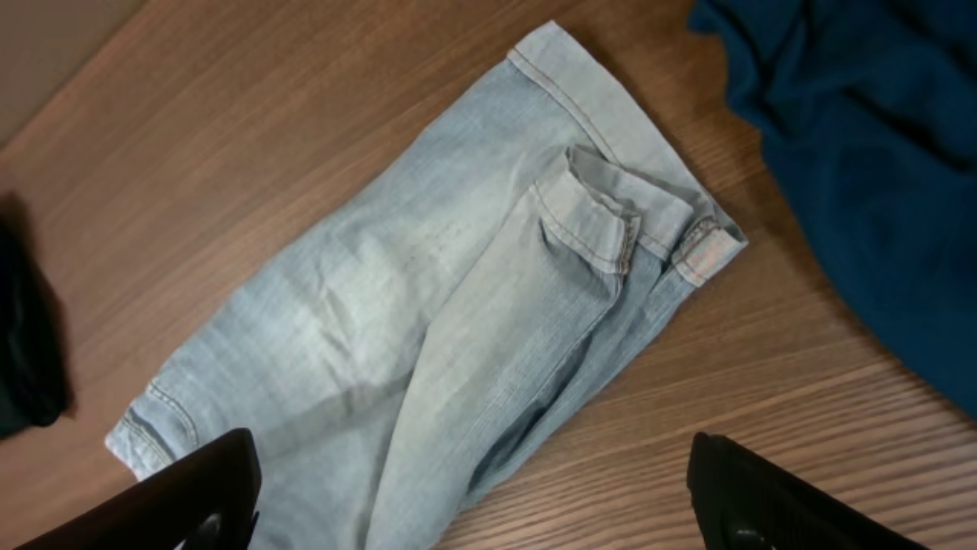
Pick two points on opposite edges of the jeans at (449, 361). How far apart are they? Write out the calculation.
Physical span ≈ 22.0 cm
Endpoints: (322, 220), (532, 453)
Span in pixels = sqrt((532 - 322)^2 + (453 - 220)^2) = 314 px
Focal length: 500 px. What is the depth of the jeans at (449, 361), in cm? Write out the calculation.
Depth = focal length * physical span / span in pixels = 500 * 22.0 / 314 = 35.0 cm
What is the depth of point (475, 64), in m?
0.339
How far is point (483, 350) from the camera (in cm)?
30.7
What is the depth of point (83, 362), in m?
0.490
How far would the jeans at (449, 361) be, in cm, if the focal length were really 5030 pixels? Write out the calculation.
Depth = focal length * physical span / span in pixels = 5030 * 22.0 / 314 = 352.4 cm
